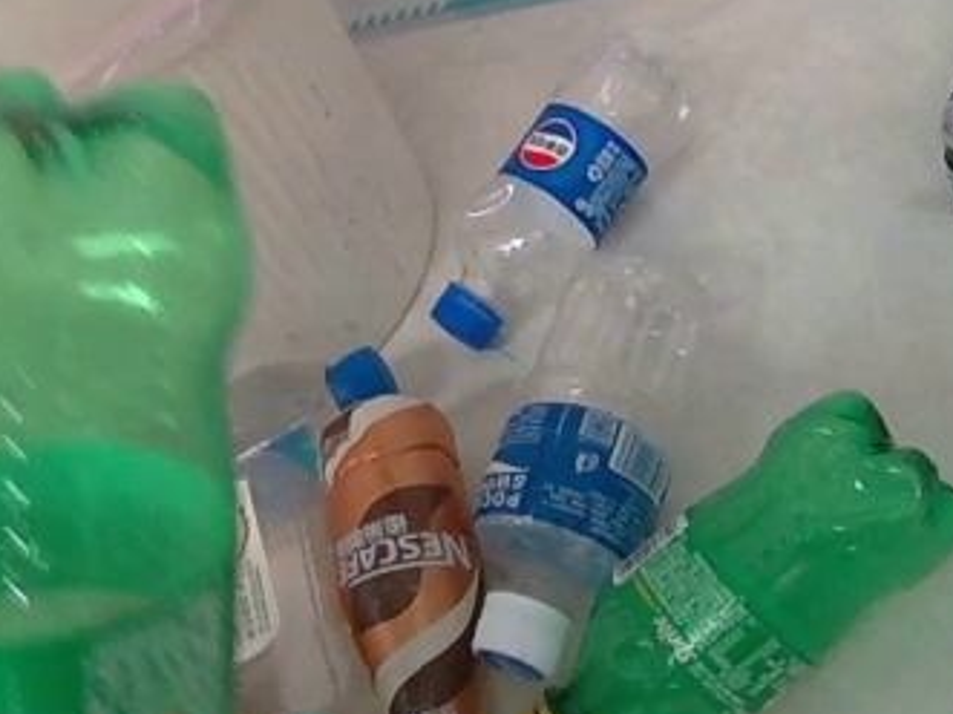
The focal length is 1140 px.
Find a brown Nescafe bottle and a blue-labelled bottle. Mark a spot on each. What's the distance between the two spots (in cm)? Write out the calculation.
Brown Nescafe bottle: pixel (398, 505), depth: about 42.0 cm
Blue-labelled bottle: pixel (571, 499), depth: about 38.5 cm
Gap across the image: about 5.9 cm
Depth gap = 42.0 - 38.5 = 3.5 cm
Total distance = sqrt(gap across the image^2 + depth gap^2) = sqrt(5.9^2 + 3.5^2) = 6.9 cm
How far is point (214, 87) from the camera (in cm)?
43.9
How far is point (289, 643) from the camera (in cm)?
41.1
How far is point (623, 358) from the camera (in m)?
0.411
